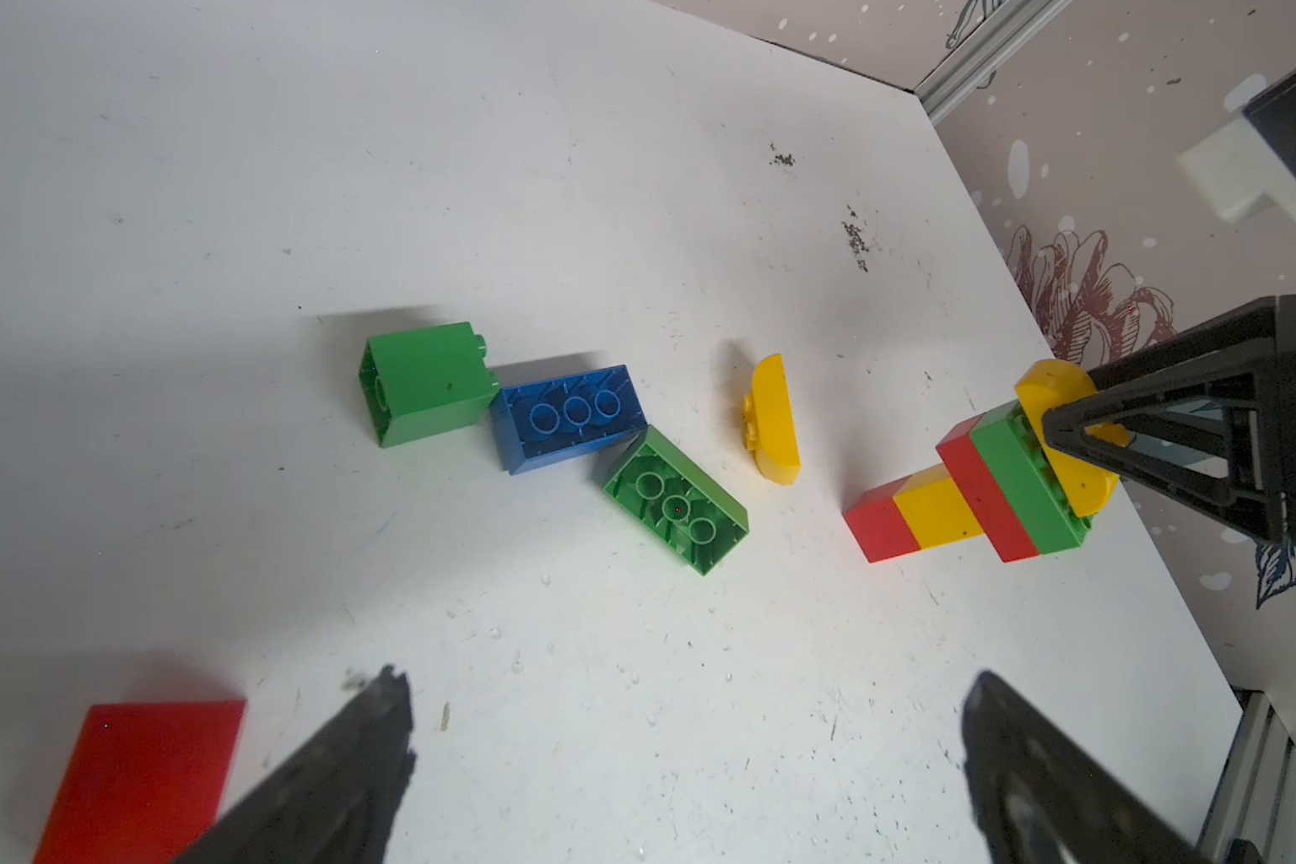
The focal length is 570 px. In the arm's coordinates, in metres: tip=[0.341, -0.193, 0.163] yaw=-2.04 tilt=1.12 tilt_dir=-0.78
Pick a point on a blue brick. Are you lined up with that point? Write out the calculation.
Blue brick: at (560, 418)
Going straight down, the gripper lands at: (458, 730)
Offset right in the picture ≈ 0.016 m
Offset up in the picture ≈ 0.111 m
Picture right, in the arm's axes = (cos(yaw), sin(yaw)) = (cos(-2.04), sin(-2.04)) = (-0.452, -0.892)
Picture up, in the arm's axes = (-sin(yaw), cos(yaw)) = (0.892, -0.452)
Move = offset right × picture right + offset up × picture up = 0.016 × (-0.452, -0.892) + 0.111 × (0.892, -0.452) = (0.092, -0.064) m
Target = tip + move = (0.341, -0.193) + (0.092, -0.064) = (0.433, -0.257) m
Distance to move = √(0.092² + (-0.064)²) = 0.112 m
Lined up (within 0.02 m)? 0.112 ≥ 0.02, so no
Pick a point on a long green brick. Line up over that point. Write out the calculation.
Long green brick: at (1004, 439)
Going straight down, the gripper lands at: (458, 730)
Offset right in the picture ≈ 0.203 m
Offset up in the picture ≈ 0.112 m
Picture right, in the arm's axes = (cos(yaw), sin(yaw)) = (cos(-2.04), sin(-2.04)) = (-0.452, -0.892)
Picture up, in the arm's axes = (-sin(yaw), cos(yaw)) = (0.892, -0.452)
Move = offset right × picture right + offset up × picture up = 0.203 × (-0.452, -0.892) + 0.112 × (0.892, -0.452) = (0.008, -0.232) m
Target = tip + move = (0.341, -0.193) + (0.008, -0.232) = (0.349, -0.425) m
Distance to move = √(0.008² + (-0.232)²) = 0.232 m
Already lined up (within 0.02 m)? 0.232 ≥ 0.02, so no
